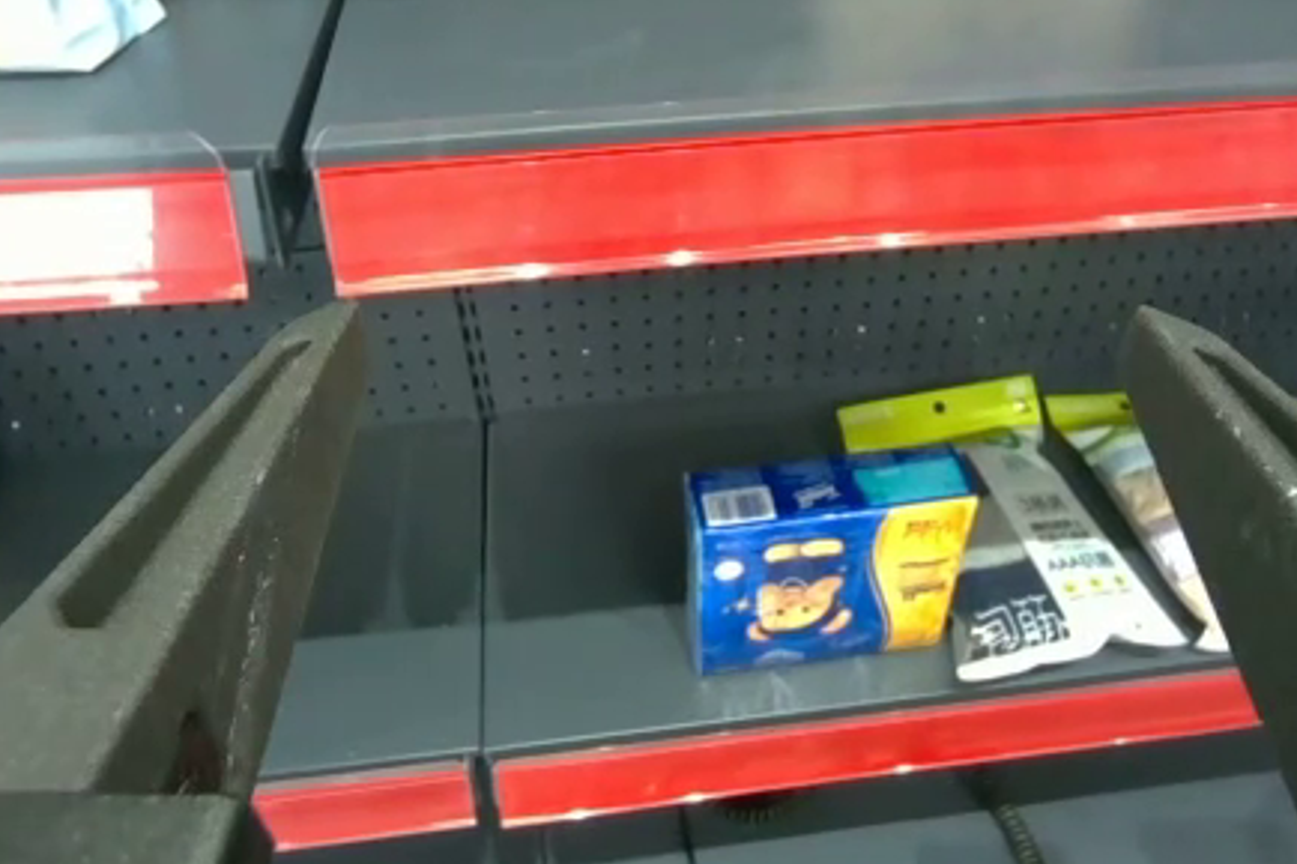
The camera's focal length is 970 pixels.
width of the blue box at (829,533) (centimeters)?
Just about 16.3 cm.
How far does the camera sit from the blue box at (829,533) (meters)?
That's 0.546 m.
